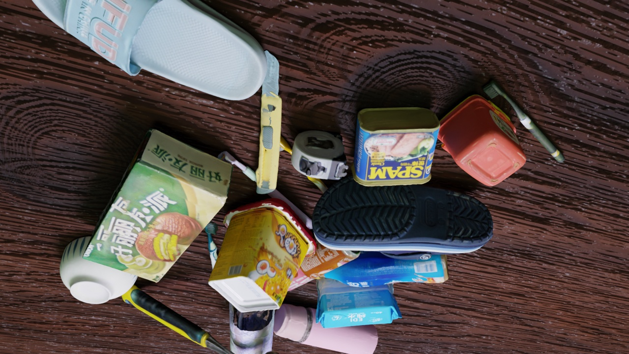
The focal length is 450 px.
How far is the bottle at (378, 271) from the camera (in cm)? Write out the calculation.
Edges: (324, 273), (448, 273)
True span ≈ 19.6 cm
Span in pixels = 448 - 324 = 124 px
Depth = focal length × true span / span in pixels = 450 × 19.6 / 124 = 71.1 cm
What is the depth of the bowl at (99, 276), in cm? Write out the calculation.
Edges: (66, 246), (123, 294)
True span ≈ 11.6 cm
Span in pixels = √((123 - 66)² + (294 - 246)²) = 75 px
Depth = focal length × true span / span in pixels = 450 × 11.6 / 75 = 69.6 cm
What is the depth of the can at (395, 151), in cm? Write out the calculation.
Edges: (354, 146), (435, 146)
True span ≈ 10.1 cm
Span in pixels = 435 - 354 = 81 px
Depth = focal length × true span / span in pixels = 450 × 10.1 / 81 = 56.1 cm
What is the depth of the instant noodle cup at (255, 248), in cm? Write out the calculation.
Edges: (262, 200), (261, 310)
True span ≈ 15.2 cm
Span in pixels = √((262 - 261)² + (310 - 200)²) = 110 px
Depth = focal length × true span / span in pixels = 450 × 15.2 / 110 = 62.2 cm
